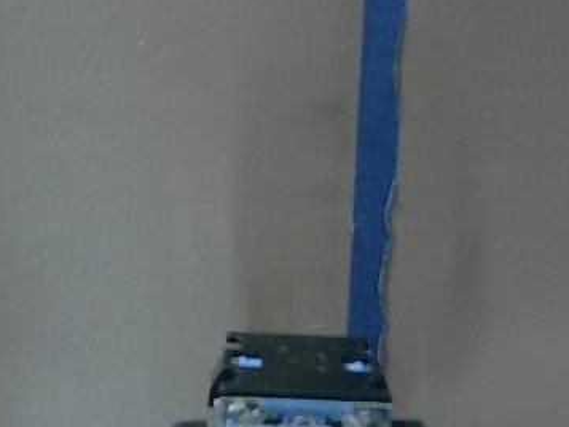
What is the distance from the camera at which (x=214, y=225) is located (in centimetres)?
17.9

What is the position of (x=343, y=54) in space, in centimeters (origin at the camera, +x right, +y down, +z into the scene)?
(1.4, -3.7, 17.3)

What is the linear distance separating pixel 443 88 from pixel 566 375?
0.076m

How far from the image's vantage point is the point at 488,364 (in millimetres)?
184

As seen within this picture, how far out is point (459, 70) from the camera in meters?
0.174

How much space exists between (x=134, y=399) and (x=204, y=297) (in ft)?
0.104

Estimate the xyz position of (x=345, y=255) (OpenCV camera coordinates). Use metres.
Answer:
(0.014, 0.010, 0.180)

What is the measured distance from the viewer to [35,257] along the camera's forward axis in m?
0.179

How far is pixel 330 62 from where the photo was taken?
17.4cm

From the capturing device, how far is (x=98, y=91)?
6.85 inches

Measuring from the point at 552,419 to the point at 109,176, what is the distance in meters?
0.123

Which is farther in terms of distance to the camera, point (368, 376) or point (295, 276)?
point (295, 276)

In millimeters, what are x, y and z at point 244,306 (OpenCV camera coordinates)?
(-10, 23, 182)

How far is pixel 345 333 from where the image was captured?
183 mm

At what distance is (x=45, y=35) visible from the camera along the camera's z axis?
0.565ft

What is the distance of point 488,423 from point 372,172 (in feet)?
0.224

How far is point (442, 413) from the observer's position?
186mm

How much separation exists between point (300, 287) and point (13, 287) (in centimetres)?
7.1

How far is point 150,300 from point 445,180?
77 millimetres
